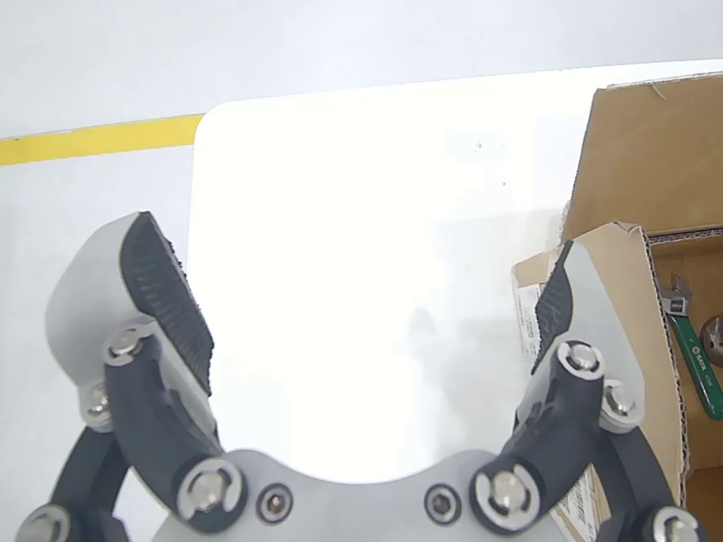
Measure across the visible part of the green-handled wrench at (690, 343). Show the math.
Actual span ≈ 13.7 cm
Edges: (672, 288), (716, 419)
Span in pixels = √((716 - 672)² + (419 - 288)²) = 138 px
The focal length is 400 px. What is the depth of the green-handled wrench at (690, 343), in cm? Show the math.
Distance from the camera = focal length · actual span / span in pixels = 400 · 13.7 / 138 = 39.7 cm
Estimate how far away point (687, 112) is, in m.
0.21
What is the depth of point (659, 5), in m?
1.15
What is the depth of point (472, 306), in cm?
44.1
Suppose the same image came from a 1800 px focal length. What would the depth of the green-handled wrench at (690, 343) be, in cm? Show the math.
Distance from the camera = focal length · actual span / span in pixels = 1800 · 13.7 / 138 = 178.7 cm
